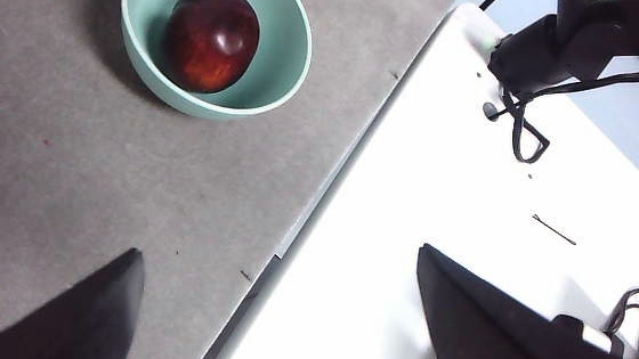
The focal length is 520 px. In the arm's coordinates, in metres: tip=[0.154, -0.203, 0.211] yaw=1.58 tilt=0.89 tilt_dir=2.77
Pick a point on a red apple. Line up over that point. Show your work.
Red apple: at (211, 30)
Going straight down, the gripper lands at: (136, 330)
Offset right in the image ≈ 0.012 m
Offset up in the image ≈ 0.159 m
Image right, in the arm's axes = (cos(yaw), sin(yaw)) = (cos(1.58), sin(1.58)) = (-0.009, 1.000)
Image up, in the arm's axes = (-sin(yaw), cos(yaw)) = (-1.000, -0.009)
Move = offset right × image right + offset up × image up = 0.012 × (-0.009, 1.000) + 0.159 × (-1.000, -0.009) = (-0.159, 0.011) m
New position = tip + move = (0.154, -0.203) + (-0.159, 0.011) = (-0.005, -0.192) m
Length of the move = √((-0.159)² + 0.011²) = 0.159 m
Lined up to begin with (within 0.02 m)? 0.159 ≥ 0.02, so no
